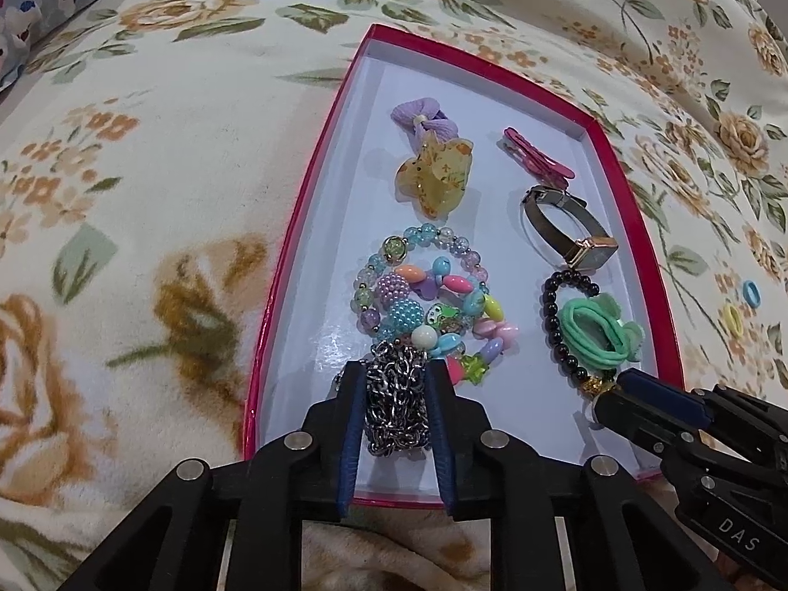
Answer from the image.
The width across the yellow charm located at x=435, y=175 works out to 29 mm.
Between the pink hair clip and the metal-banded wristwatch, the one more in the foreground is the metal-banded wristwatch.
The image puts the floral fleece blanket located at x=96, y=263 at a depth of 137 mm.
